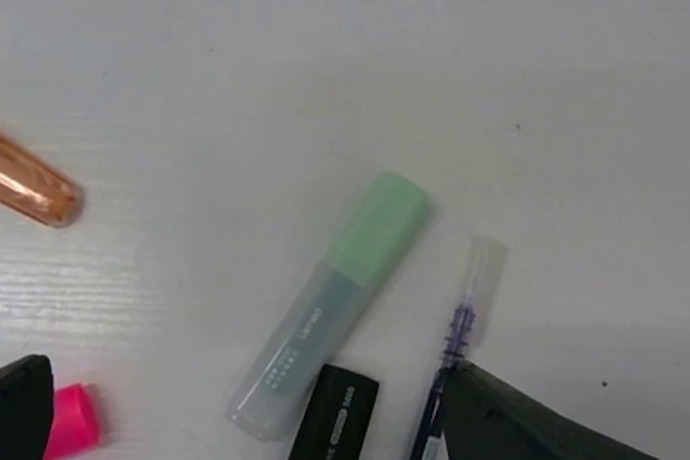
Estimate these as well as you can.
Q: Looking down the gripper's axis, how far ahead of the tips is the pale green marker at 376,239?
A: 10.2 cm
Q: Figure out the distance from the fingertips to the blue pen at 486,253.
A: 16.4 cm
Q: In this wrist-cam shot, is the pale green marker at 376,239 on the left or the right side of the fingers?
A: right
